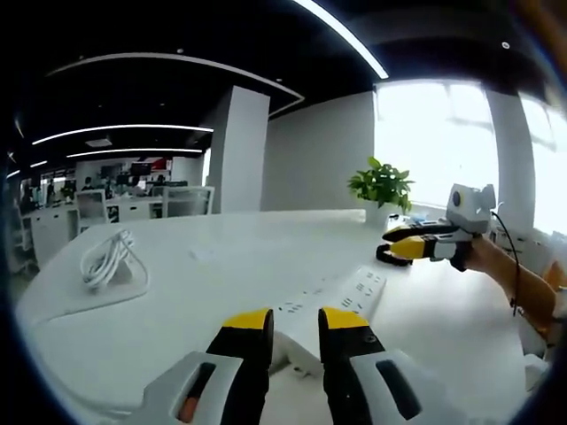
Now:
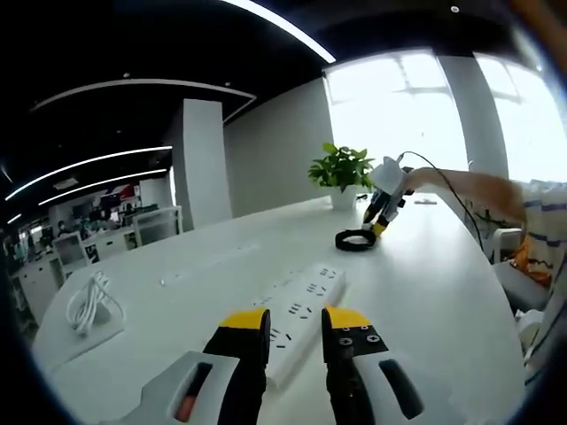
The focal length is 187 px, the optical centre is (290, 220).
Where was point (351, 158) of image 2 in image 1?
[392, 176]
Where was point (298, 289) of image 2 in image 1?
[346, 287]
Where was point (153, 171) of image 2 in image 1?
[189, 150]
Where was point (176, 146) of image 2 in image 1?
[218, 130]
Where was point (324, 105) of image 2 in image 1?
[370, 119]
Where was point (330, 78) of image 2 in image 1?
[379, 93]
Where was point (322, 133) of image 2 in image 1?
[364, 146]
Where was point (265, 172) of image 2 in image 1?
[301, 173]
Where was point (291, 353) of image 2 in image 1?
hidden
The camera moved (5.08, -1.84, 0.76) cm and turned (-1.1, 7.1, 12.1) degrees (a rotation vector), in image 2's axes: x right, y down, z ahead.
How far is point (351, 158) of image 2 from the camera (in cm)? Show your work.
Match in image 1: (392, 176)
Lens distortion: too large to triangulate
Depth ≈ 89.1 cm
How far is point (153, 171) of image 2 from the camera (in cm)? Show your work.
Match in image 1: (189, 150)
Lens distortion: too large to triangulate
Depth ≈ 418.6 cm
